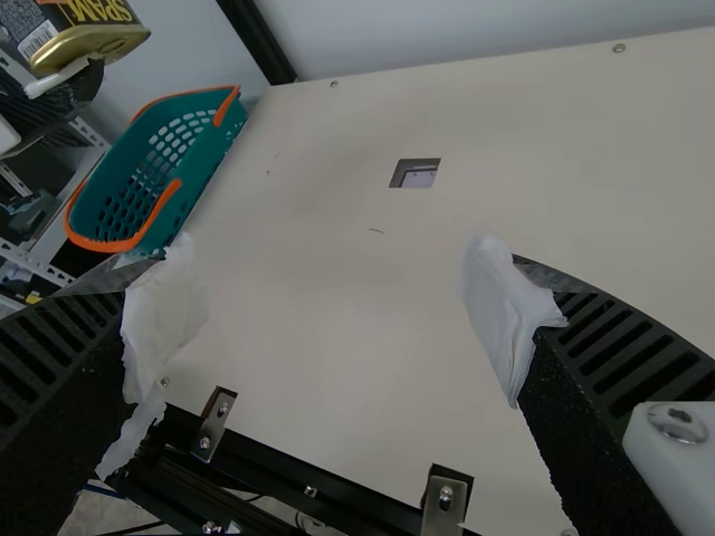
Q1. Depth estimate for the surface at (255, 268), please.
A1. It's about 24.3 inches away.

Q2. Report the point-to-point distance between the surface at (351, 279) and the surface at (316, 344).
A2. 3.5 inches

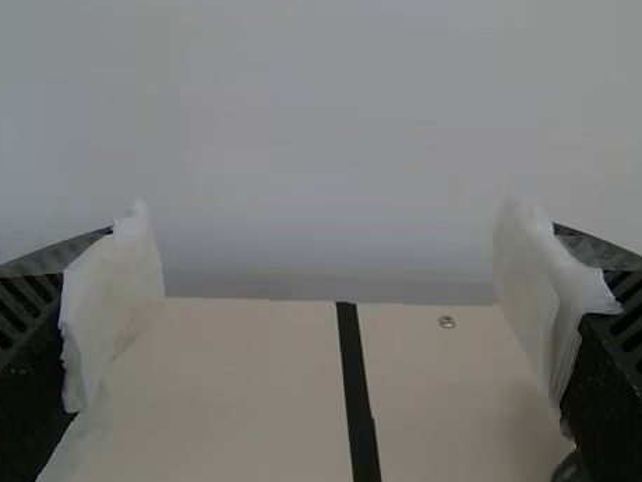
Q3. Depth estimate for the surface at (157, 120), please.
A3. It's about 16.4 inches away.

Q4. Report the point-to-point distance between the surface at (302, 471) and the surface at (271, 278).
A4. 7.7 inches

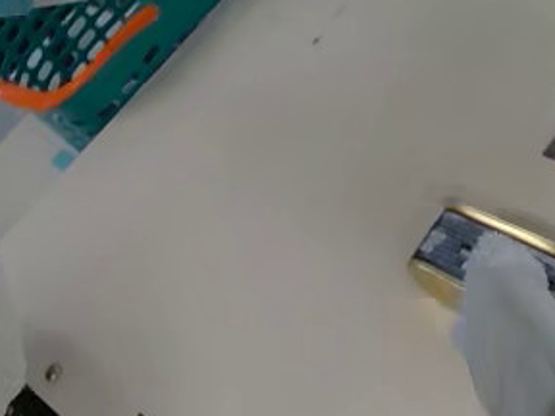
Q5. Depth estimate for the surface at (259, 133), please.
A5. It's about 25.1 inches away.

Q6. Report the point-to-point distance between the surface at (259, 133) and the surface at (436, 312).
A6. 9.0 inches

